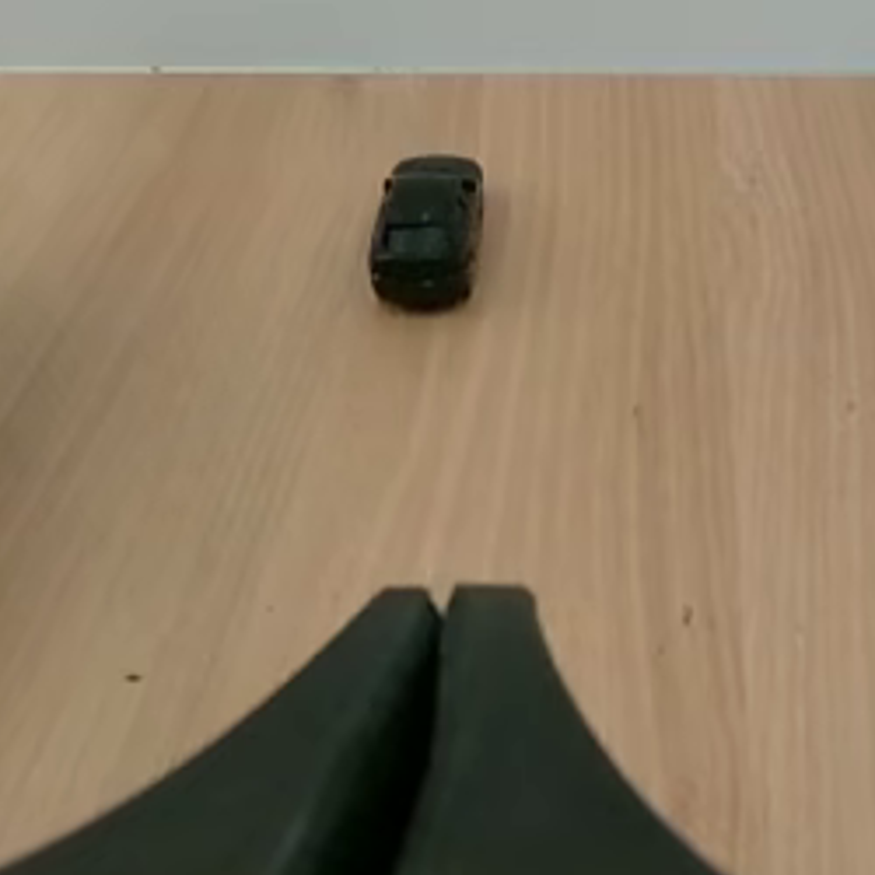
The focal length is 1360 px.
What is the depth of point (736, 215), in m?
0.411
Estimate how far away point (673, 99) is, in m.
0.473
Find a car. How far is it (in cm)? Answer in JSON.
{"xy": [428, 229], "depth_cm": 36.9}
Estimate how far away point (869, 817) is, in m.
0.243
